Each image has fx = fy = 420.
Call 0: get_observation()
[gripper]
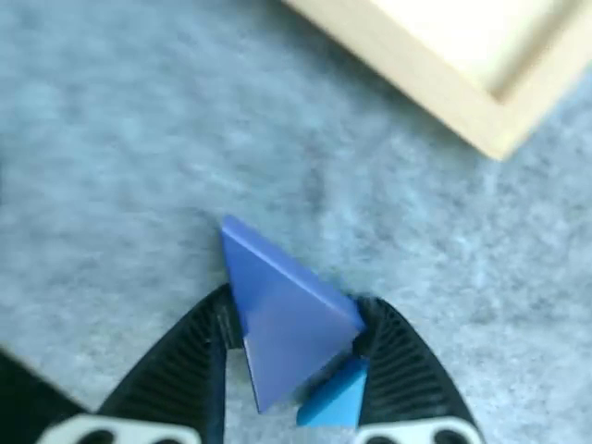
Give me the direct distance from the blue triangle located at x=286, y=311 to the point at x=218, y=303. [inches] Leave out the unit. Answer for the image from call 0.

0.7

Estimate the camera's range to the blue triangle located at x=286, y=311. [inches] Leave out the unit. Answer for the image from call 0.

4.1

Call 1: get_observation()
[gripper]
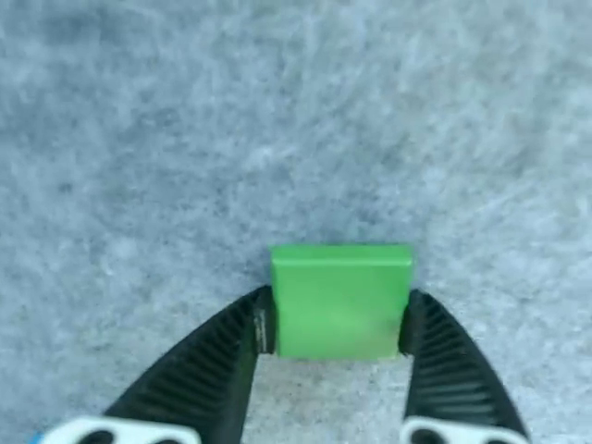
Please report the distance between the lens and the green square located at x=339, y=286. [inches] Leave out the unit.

4.1

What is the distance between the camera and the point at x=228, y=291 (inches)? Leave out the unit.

4.7

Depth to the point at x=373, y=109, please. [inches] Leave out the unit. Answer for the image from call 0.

3.7

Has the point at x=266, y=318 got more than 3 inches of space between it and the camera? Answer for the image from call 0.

yes

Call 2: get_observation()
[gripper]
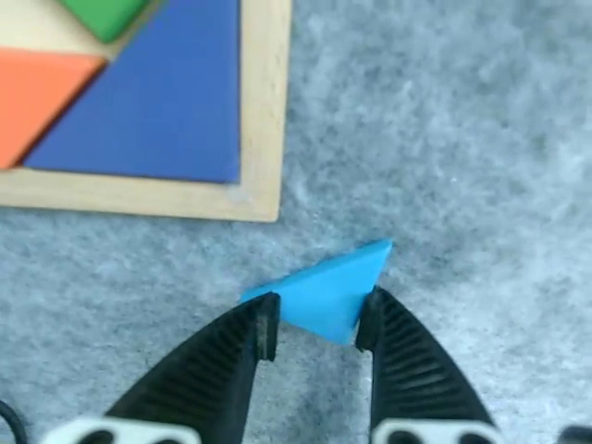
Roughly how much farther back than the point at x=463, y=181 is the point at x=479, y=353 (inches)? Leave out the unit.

1.4

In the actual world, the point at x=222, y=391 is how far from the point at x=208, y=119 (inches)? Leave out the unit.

2.2

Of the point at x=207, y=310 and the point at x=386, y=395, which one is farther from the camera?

point at x=207, y=310

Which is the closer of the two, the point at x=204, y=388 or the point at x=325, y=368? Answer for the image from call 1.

point at x=204, y=388

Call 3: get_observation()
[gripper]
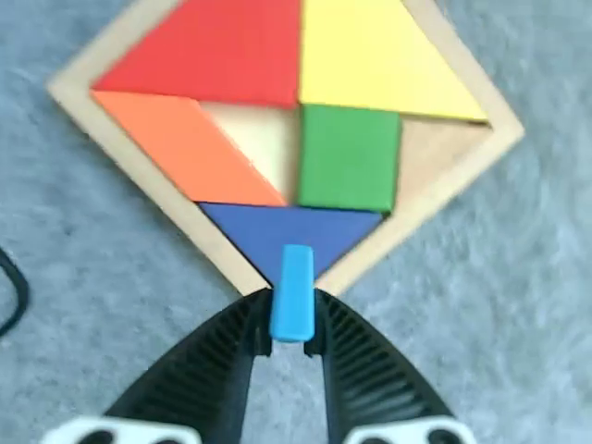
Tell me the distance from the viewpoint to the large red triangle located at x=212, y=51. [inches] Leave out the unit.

5.5

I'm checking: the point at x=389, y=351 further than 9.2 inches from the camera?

no

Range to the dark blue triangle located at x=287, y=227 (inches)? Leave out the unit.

6.0

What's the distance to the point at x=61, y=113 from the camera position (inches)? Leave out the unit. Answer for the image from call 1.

3.8

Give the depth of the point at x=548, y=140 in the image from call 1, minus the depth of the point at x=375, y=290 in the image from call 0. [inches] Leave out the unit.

-0.9

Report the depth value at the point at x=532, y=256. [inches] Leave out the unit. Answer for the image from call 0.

4.3

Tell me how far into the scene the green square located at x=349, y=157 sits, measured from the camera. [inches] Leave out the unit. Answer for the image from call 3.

5.9

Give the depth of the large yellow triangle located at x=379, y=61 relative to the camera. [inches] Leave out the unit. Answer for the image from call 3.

5.7

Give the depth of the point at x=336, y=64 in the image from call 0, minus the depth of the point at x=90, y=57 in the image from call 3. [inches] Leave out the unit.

-1.9

